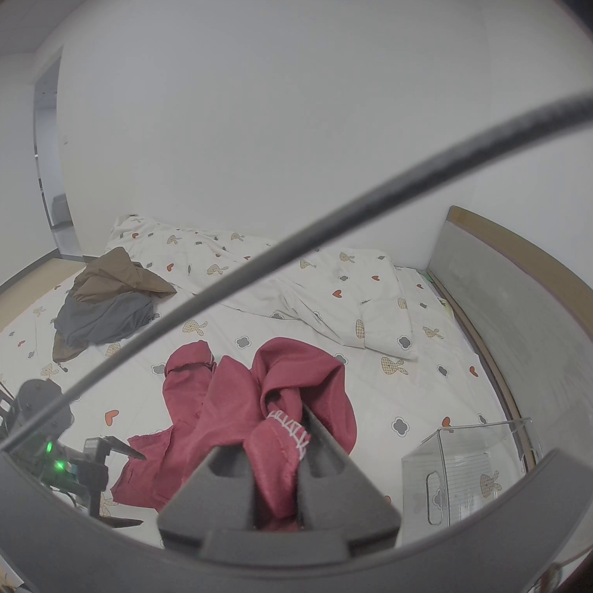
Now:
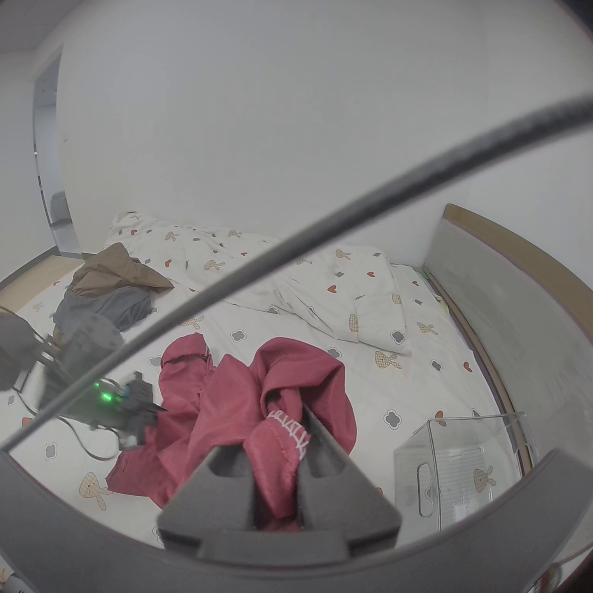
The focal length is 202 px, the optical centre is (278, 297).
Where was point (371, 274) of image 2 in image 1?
[376, 277]
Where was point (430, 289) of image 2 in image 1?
[434, 292]
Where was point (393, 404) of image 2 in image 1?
[401, 411]
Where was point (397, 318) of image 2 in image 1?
[404, 323]
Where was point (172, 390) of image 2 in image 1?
[177, 399]
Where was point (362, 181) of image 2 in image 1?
[366, 183]
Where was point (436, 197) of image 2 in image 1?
[437, 196]
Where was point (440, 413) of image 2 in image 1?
[447, 419]
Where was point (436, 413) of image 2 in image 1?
[443, 420]
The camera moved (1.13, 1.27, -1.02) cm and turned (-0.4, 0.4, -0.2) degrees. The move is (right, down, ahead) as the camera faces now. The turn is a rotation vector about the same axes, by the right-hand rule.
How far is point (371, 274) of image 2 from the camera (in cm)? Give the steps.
Same point in image 1: (376, 277)
Lens distortion: too large to triangulate
Depth by eye: about 82.6 cm
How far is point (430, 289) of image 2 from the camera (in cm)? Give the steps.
Same point in image 1: (434, 292)
Lens distortion: too large to triangulate
Depth by eye: about 89.9 cm
